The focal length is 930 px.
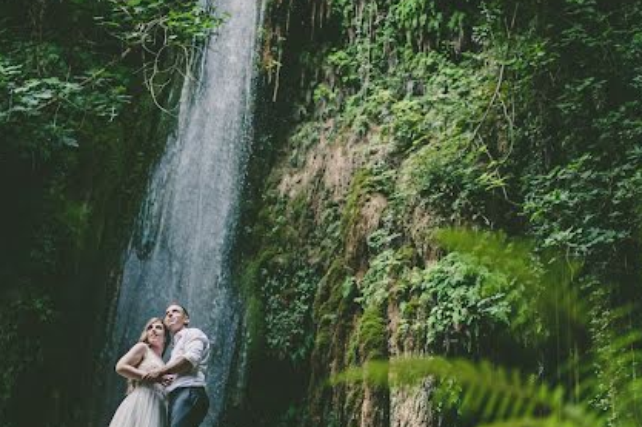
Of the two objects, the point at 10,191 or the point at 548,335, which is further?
the point at 10,191

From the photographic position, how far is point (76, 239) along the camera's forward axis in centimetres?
1125

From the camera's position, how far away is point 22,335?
10804 millimetres

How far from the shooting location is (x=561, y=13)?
7.36 metres

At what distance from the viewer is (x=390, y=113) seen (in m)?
8.91

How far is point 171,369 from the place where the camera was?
794 cm

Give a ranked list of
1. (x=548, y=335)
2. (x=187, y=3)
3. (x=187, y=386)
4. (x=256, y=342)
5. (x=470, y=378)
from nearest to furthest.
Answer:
(x=470, y=378)
(x=548, y=335)
(x=187, y=386)
(x=256, y=342)
(x=187, y=3)

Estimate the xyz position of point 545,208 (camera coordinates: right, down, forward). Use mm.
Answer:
(1616, -28, 6687)

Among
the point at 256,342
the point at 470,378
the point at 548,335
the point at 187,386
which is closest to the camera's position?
the point at 470,378

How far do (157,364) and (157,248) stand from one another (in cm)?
265

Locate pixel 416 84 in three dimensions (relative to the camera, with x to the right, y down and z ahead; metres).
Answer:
(0.91, -1.22, 8.98)

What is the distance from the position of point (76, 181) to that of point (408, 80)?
187 inches

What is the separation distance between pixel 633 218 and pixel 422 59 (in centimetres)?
330

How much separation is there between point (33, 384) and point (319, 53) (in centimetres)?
495

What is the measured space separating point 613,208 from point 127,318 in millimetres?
5973

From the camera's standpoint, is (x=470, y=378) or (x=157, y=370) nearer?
(x=470, y=378)

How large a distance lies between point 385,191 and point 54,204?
4.89 meters

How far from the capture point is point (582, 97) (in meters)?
6.87

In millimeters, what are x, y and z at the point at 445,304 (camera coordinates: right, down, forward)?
(952, 696, 7052)

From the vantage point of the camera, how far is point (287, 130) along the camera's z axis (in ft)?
34.3

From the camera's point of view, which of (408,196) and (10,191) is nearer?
(408,196)

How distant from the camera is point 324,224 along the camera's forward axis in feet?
30.9

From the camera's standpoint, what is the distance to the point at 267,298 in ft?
31.4
